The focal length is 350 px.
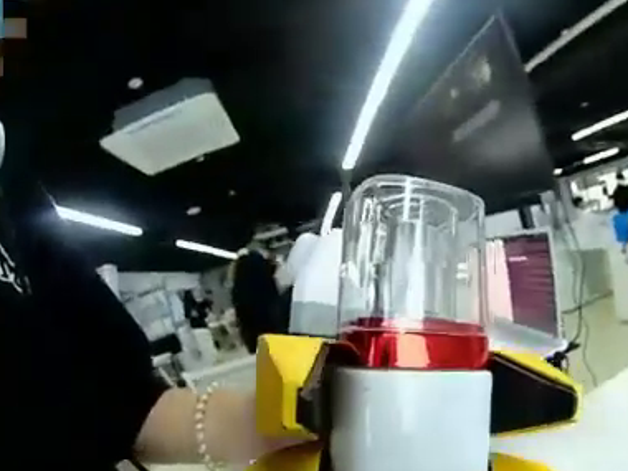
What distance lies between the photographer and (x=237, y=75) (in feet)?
8.431

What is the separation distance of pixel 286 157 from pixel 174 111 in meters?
2.042

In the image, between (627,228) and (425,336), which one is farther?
(627,228)

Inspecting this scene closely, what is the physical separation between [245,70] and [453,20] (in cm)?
166.8

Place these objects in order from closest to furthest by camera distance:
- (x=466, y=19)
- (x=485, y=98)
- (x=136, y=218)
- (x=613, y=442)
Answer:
1. (x=613, y=442)
2. (x=485, y=98)
3. (x=466, y=19)
4. (x=136, y=218)

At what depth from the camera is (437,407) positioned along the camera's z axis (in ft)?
0.217

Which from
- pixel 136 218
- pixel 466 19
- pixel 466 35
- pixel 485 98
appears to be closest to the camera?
pixel 485 98

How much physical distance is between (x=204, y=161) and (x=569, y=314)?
4.487 meters

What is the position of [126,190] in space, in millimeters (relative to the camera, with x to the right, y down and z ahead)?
(-2318, -612, 3814)

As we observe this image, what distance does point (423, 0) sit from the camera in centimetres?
167.4

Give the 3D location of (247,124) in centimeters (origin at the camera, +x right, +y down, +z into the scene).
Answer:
(-70.3, -109.3, 332.1)

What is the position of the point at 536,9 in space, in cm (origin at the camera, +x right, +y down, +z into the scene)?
(158.7, -198.3, 200.5)

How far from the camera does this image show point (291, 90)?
116.26 inches

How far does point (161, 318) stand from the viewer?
16.977 feet

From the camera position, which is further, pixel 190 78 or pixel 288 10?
pixel 190 78

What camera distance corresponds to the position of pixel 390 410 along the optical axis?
0.223 feet

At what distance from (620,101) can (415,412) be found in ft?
17.982

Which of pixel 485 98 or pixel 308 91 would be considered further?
pixel 308 91

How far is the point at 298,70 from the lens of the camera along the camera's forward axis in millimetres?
2704

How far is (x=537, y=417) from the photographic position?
9.2cm

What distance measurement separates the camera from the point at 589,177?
432.8cm

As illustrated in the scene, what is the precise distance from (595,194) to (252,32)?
5313mm

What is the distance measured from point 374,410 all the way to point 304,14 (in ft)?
8.399
